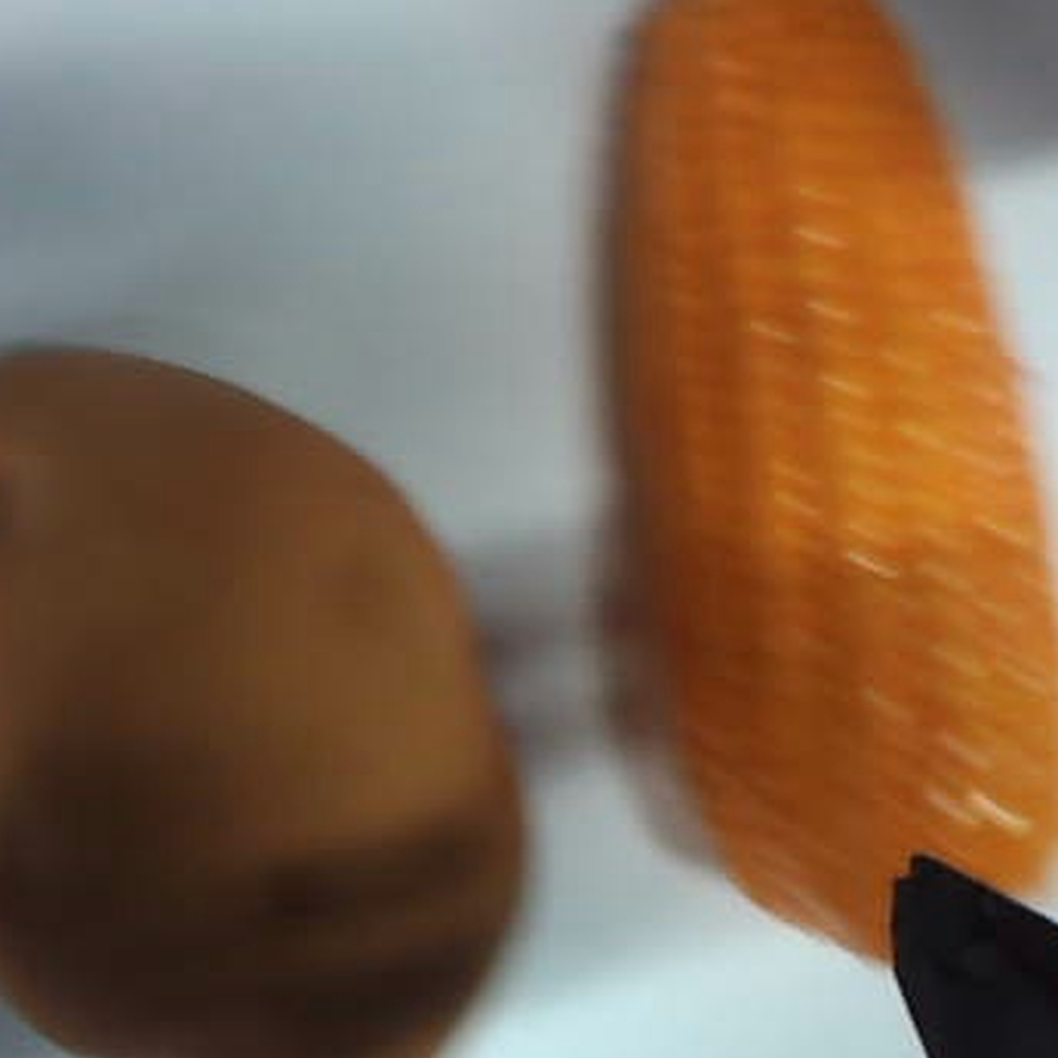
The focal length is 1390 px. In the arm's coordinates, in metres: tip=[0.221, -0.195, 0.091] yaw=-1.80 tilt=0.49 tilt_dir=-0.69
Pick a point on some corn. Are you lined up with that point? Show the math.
Corn: pixel (841, 505)
Spot straight below the gripper: (384, 888)
Gap right in the image ≈ 0.061 m
Gap up in the image ≈ 0.045 m
Image right, in the arm's axes = (cos(yaw), sin(yaw)) = (cos(-1.80), sin(-1.80)) = (-0.227, -0.974)
Image up, in the arm's axes = (-sin(yaw), cos(yaw)) = (0.974, -0.227)
Move = gap right × image right + gap up × image up = 0.061 × (-0.227, -0.974) + 0.045 × (0.974, -0.227) = (0.030, -0.070) m
Goal = tip + move = (0.221, -0.195) + (0.030, -0.070) = (0.251, -0.265) m
Distance to move = √(0.030² + (-0.070)²) = 0.076 m
Lined up (within 0.02 m)? 0.076 ≥ 0.02, so no
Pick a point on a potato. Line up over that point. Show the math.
Potato: pixel (195, 736)
Spot straight below the gripper: (384, 888)
Gap right in the image ≈ -0.021 m
Gap up in the image ≈ 0.017 m
Image right, in the arm's axes = (cos(yaw), sin(yaw)) = (cos(-1.80), sin(-1.80)) = (-0.227, -0.974)
Image up, in the arm's axes = (-sin(yaw), cos(yaw)) = (0.974, -0.227)
Move = gap right × image right + gap up × image up = -0.021 × (-0.227, -0.974) + 0.017 × (0.974, -0.227) = (0.021, 0.017) m
Goal = tip + move = (0.221, -0.195) + (0.021, 0.017) = (0.242, -0.178) m
Distance to move = √(0.021² + 0.017²) = 0.027 m
Lined up to begin with (within 0.02 m)? 0.027 ≥ 0.02, so no
